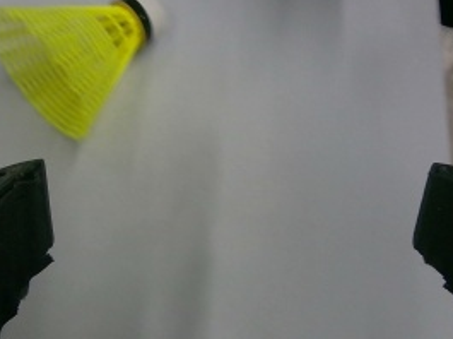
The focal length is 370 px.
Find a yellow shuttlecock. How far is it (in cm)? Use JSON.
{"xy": [65, 47], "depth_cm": 15.2}
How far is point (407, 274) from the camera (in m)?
0.204
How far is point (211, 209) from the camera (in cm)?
19.5
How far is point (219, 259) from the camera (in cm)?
19.1
